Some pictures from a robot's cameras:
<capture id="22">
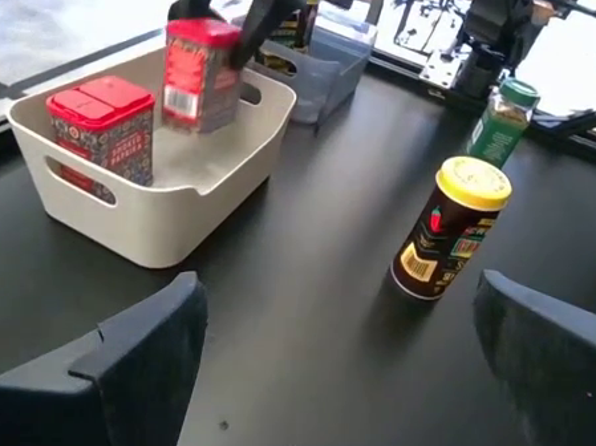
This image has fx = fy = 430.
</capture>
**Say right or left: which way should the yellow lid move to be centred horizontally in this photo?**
left

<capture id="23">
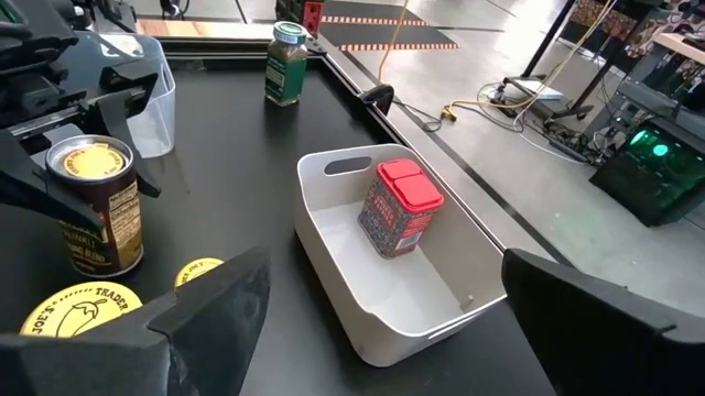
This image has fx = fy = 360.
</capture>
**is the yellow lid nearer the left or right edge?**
left

